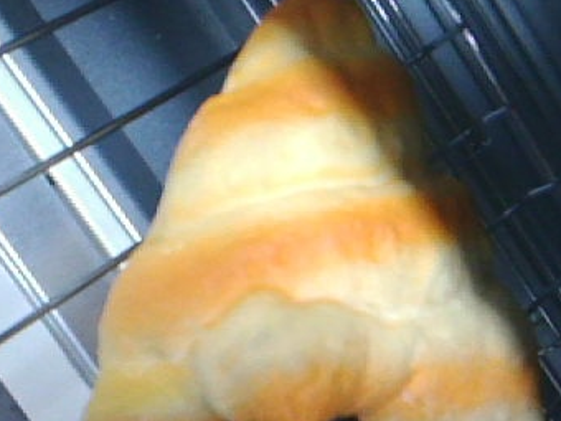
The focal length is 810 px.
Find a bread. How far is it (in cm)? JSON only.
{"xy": [309, 284], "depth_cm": 11.9}
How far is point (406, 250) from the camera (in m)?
0.13
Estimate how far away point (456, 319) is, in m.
0.13
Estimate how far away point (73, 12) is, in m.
0.22
